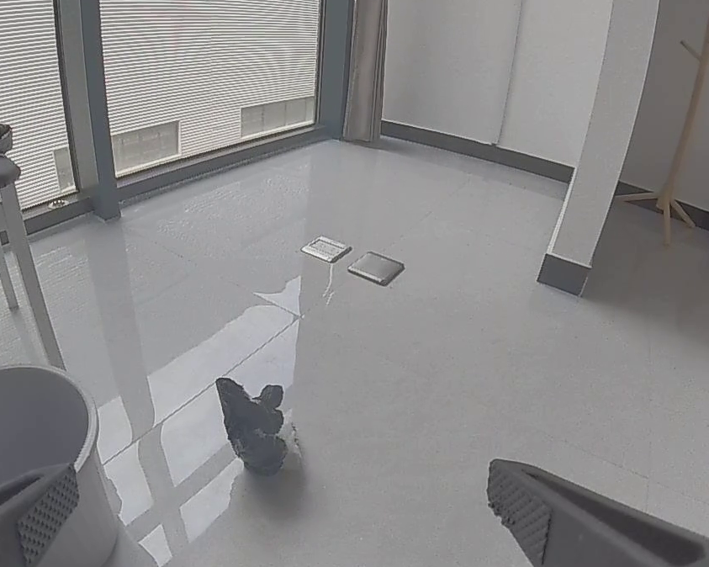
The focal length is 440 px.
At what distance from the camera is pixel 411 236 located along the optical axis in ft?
4.761

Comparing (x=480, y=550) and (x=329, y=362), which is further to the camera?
(x=329, y=362)

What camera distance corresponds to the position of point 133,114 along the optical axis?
139.1 centimetres

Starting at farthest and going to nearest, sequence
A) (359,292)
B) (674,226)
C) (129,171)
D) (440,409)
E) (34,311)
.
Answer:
(674,226), (129,171), (359,292), (440,409), (34,311)

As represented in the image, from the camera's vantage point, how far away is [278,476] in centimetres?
65.7

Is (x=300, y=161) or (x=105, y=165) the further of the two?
(x=300, y=161)

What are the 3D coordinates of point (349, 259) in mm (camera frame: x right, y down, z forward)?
(-14, -69, 1269)

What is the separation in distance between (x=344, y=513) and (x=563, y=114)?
2.209 meters

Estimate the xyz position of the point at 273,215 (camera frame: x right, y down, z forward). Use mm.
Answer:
(-276, -233, 1469)

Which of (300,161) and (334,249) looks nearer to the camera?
(334,249)

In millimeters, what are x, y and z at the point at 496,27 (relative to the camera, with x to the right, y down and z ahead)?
(789, -1317, 2055)

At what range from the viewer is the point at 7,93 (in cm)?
96.6

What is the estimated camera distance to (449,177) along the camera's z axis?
2.052 m

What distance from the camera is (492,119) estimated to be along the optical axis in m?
2.295

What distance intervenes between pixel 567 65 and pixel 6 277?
2.493 meters

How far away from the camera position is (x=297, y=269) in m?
1.191

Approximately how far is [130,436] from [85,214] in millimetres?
982

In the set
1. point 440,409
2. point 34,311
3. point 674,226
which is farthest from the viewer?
point 674,226

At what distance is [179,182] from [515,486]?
68.84 inches

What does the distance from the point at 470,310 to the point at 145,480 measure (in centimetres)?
84.3

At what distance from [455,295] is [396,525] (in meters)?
0.680

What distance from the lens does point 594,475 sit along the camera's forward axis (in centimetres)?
72.2

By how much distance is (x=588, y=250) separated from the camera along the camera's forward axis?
46.82 inches
